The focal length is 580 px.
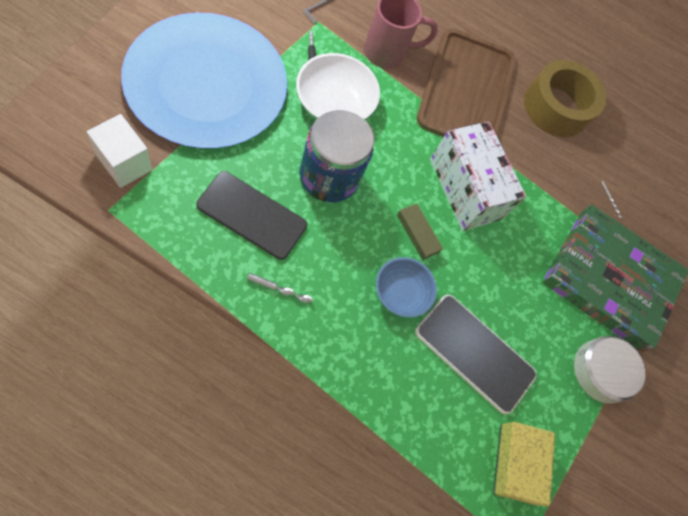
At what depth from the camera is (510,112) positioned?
3.040 ft

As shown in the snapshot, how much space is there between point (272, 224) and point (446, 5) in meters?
0.513

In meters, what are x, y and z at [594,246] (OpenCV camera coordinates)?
(0.355, -0.017, 0.833)

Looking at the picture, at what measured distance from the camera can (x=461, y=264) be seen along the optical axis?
0.813 m

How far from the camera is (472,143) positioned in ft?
2.609

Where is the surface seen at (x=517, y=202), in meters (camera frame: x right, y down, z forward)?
(0.235, -0.076, 0.791)

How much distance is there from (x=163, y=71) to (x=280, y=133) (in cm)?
19.2

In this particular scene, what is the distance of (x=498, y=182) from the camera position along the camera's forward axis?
0.781 m

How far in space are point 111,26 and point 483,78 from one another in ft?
1.901

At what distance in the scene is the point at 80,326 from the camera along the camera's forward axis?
136.3 centimetres

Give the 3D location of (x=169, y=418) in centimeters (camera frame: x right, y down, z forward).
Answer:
(-40.8, 37.3, 133.1)

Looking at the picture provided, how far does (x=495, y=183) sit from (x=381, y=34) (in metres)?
0.281

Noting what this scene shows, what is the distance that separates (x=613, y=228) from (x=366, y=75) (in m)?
0.426

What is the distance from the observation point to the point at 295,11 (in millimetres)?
915

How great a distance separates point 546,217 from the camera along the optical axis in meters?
0.868

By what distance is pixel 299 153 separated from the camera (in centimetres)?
82.6

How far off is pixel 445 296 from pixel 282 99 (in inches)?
14.34

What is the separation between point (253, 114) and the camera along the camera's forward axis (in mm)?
821
